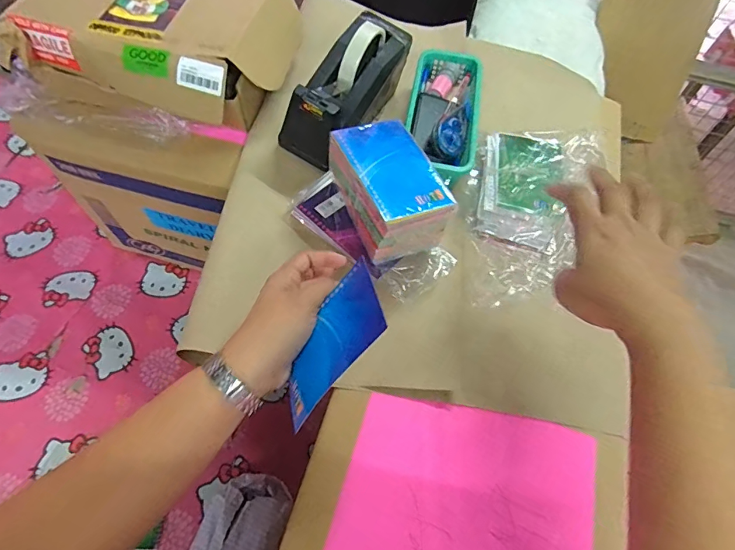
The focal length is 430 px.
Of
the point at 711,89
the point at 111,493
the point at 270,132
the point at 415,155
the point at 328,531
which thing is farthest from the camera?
the point at 711,89

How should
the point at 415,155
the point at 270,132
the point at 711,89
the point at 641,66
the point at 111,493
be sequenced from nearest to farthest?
the point at 111,493, the point at 415,155, the point at 270,132, the point at 641,66, the point at 711,89

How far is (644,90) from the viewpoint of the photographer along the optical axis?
136.5cm

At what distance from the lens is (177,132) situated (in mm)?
550

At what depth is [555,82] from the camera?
0.677 meters

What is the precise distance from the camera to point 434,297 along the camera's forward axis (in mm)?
464

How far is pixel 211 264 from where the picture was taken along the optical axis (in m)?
0.448

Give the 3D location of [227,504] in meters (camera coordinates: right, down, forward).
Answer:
(-0.178, 0.292, 0.551)

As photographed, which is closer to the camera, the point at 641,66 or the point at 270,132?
the point at 270,132

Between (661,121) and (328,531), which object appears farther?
(661,121)

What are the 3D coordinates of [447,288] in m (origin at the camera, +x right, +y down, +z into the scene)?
(0.086, 0.014, 0.467)

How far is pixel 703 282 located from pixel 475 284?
1.791 m

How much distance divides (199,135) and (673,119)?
4.931 feet

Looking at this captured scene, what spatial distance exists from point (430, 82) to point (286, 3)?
0.710 feet

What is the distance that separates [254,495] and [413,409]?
292 millimetres

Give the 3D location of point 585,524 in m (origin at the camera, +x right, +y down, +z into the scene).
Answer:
(0.187, 0.213, 0.372)

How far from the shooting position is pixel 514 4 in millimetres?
1296

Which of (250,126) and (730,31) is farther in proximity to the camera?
(730,31)

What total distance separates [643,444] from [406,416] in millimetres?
187

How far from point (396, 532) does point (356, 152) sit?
0.354 m

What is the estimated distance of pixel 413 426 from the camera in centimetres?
39.7

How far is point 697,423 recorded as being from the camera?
0.848ft

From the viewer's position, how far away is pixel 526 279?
491 mm
